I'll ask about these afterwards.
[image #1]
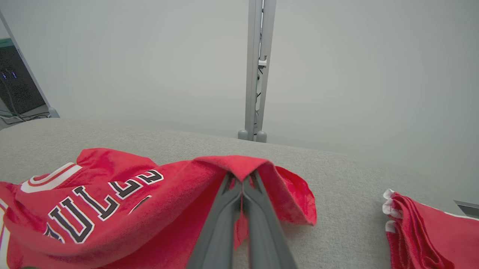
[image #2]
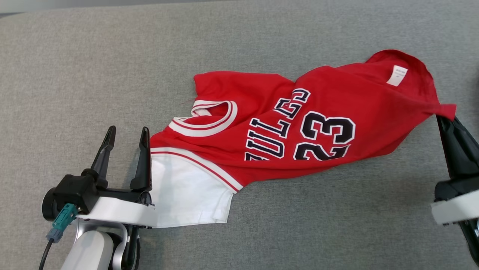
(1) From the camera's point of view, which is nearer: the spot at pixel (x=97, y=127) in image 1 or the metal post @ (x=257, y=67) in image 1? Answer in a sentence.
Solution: In the comparison between the spot at pixel (x=97, y=127) in image 1 and the metal post @ (x=257, y=67) in image 1, the closer to the camera is the spot at pixel (x=97, y=127) in image 1.
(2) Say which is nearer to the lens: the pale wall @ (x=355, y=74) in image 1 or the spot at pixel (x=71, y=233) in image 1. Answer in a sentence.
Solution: The pale wall @ (x=355, y=74) in image 1 and the spot at pixel (x=71, y=233) in image 1 differ in depth, and the closer of them is the spot at pixel (x=71, y=233) in image 1.
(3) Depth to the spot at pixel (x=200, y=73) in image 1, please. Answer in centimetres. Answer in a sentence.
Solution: The spot at pixel (x=200, y=73) in image 1 lies at roughly 63 cm from the camera.
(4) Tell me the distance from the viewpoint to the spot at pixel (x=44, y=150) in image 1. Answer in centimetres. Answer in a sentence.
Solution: The camera sees the spot at pixel (x=44, y=150) in image 1 at a depth of 36 cm.
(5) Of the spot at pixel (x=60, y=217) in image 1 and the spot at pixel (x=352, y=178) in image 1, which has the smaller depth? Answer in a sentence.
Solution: Of the spot at pixel (x=60, y=217) in image 1 and the spot at pixel (x=352, y=178) in image 1, the shallower in depth is the spot at pixel (x=60, y=217) in image 1.
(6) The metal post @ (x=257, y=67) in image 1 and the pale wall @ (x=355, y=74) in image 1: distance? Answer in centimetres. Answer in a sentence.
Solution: The actual distance between the metal post @ (x=257, y=67) in image 1 and the pale wall @ (x=355, y=74) in image 1 is close to 29 cm.
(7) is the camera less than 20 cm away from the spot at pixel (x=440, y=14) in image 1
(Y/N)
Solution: N.
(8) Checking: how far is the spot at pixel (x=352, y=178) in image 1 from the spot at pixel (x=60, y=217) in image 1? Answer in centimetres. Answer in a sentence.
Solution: Measured point to point, the spot at pixel (x=352, y=178) in image 1 and the spot at pixel (x=60, y=217) in image 1 are 43 cm apart.
